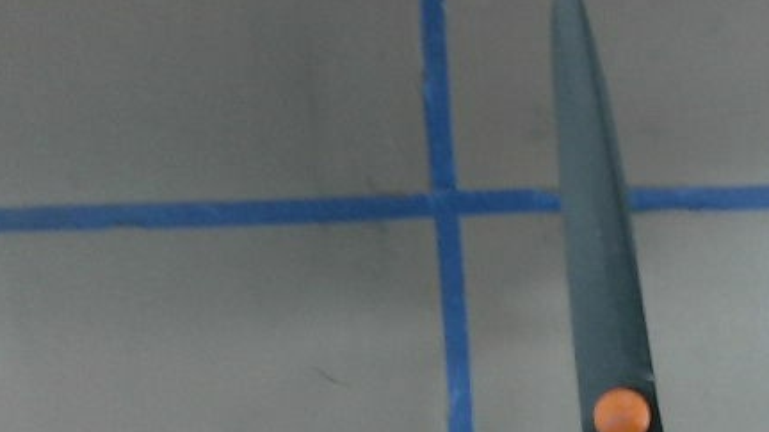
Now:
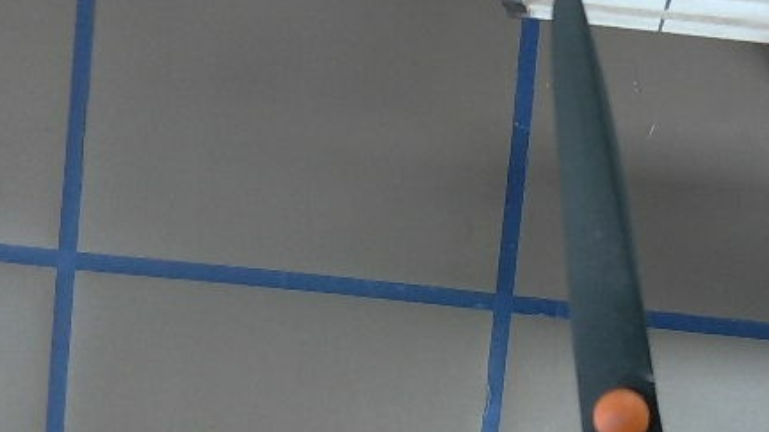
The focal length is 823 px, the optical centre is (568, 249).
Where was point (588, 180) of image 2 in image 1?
moved
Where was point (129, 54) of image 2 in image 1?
out of view
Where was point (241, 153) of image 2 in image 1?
out of view
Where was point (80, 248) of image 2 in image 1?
out of view
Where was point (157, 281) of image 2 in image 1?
out of view
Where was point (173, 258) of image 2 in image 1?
out of view
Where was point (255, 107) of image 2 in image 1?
out of view
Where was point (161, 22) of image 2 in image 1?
out of view
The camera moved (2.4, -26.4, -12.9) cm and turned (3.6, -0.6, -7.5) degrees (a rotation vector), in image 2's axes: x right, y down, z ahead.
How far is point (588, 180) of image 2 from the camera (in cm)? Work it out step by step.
In image 1: it moved, so can't triangulate
Depth ~ 16.1 cm
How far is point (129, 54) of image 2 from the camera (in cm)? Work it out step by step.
In image 1: out of view, so can't triangulate
Depth ~ 44.8 cm
